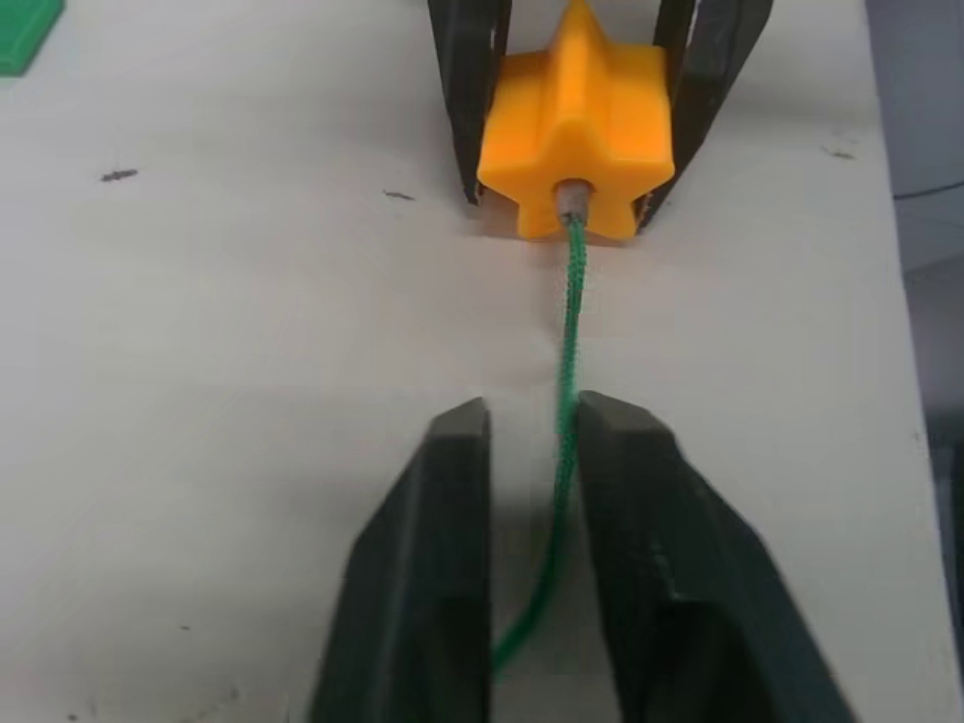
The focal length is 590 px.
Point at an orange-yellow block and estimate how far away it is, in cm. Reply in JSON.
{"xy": [580, 109], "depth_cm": 9.5}
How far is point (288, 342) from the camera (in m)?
0.11
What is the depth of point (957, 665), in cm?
8.8
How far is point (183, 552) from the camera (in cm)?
9.5
